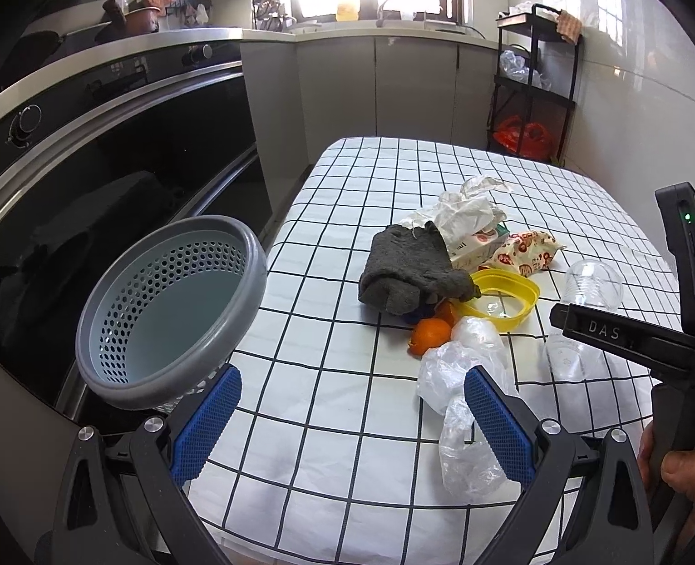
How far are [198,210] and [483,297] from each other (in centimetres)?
62.9

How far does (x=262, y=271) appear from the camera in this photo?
0.869 ft

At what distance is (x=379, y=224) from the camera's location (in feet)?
1.093

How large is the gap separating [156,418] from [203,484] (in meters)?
0.132

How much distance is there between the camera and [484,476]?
0.108m

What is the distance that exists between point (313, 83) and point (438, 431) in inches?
52.82

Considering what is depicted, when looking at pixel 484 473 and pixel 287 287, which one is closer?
pixel 484 473

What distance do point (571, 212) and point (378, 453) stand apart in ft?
1.564

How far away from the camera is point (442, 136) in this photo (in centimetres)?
110.7

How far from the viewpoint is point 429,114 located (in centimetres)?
104.7

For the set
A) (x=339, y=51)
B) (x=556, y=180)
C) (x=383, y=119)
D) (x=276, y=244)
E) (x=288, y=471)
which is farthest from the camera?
(x=383, y=119)

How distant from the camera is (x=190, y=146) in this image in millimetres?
506

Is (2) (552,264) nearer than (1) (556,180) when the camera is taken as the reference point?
Yes

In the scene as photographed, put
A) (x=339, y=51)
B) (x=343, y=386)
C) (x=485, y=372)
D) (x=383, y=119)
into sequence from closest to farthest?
(x=485, y=372) < (x=343, y=386) < (x=339, y=51) < (x=383, y=119)

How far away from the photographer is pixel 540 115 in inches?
30.90

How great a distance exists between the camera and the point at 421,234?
244mm

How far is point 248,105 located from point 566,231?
34.61 inches

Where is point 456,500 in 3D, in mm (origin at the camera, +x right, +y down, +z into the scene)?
(69, 138, 126)

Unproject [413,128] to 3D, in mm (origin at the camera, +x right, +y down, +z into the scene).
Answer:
(300, -709, 1110)

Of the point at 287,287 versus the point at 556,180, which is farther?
the point at 556,180

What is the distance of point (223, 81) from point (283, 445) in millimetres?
806

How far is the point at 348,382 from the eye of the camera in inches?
7.68

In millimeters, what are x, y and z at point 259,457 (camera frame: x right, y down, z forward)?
(-61, 119, 156)
